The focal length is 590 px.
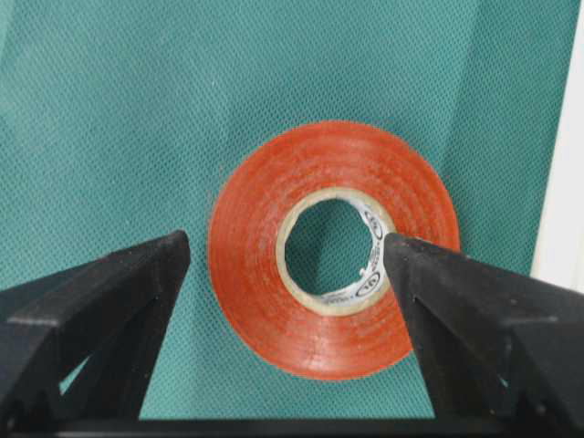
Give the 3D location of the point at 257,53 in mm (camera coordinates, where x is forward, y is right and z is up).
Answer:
(182, -9, 54)

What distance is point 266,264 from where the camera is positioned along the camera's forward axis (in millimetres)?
167

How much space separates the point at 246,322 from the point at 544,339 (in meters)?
0.099

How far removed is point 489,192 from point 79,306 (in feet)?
0.484

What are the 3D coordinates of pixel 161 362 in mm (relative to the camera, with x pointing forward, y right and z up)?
(180, -38, -41)

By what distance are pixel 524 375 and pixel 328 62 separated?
0.130m

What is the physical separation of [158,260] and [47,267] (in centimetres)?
5.8

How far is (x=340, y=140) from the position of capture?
169mm

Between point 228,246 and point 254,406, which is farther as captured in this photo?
point 254,406

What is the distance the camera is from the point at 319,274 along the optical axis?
0.188 meters

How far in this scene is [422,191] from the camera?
175 millimetres

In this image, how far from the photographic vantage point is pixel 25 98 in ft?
0.561

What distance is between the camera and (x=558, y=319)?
8.4 cm

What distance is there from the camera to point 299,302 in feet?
0.554

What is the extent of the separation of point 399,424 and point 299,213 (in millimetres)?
102

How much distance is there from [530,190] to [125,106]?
134 mm

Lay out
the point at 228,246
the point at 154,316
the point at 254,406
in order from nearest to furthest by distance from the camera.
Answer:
1. the point at 154,316
2. the point at 228,246
3. the point at 254,406

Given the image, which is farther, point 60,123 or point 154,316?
point 60,123

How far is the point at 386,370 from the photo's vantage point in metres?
0.194

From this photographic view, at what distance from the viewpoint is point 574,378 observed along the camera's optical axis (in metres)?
0.072

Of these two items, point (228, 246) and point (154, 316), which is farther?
point (228, 246)

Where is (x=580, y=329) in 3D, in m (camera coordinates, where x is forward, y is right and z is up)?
(0.081, 0.040, -0.014)

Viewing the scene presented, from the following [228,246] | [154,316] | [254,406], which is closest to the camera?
[154,316]
